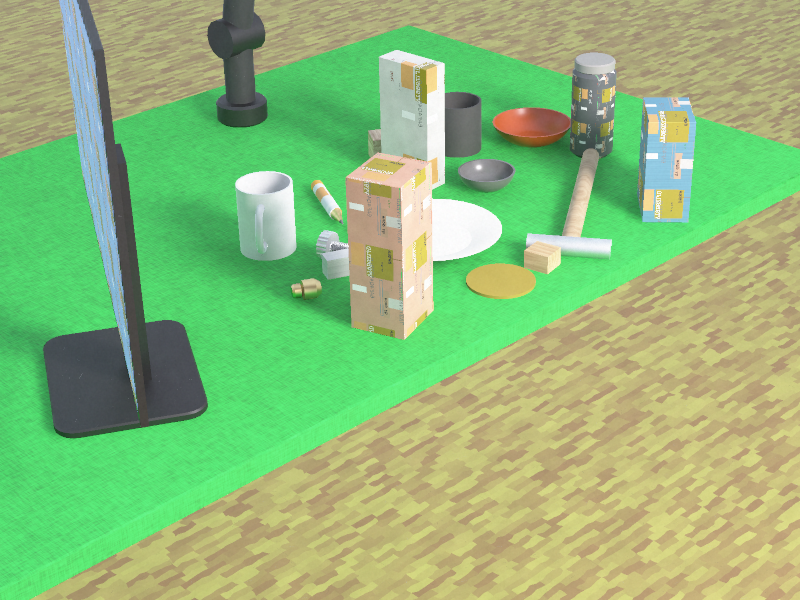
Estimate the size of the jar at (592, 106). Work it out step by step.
Real span ~ 13.9 cm
Opposite edges: (590, 147), (595, 53)
Span in the image = sqrt((595 - 590)**2 + (147 - 53)**2) = 94 px
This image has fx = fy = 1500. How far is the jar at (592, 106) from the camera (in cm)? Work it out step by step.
Depth = focal length * real span / span in the image = 1500 * 13.9 / 94 = 221.8 cm
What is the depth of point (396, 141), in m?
2.180
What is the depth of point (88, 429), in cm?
163.1
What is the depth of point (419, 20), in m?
5.748
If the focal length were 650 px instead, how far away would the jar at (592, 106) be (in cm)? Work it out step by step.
Depth = focal length * real span / span in the image = 650 * 13.9 / 94 = 96.1 cm
